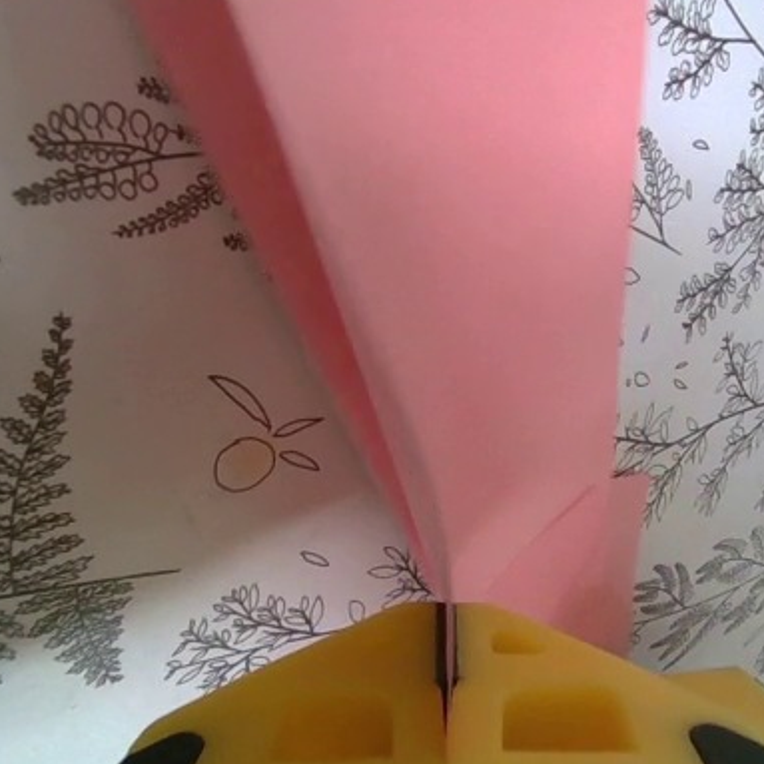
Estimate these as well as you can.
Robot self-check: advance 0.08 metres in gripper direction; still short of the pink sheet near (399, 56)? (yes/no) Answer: no
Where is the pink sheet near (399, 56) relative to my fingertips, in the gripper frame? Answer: 0.006 metres left, 0.063 metres up, 0.033 metres forward
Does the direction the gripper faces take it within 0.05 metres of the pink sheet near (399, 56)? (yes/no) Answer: no
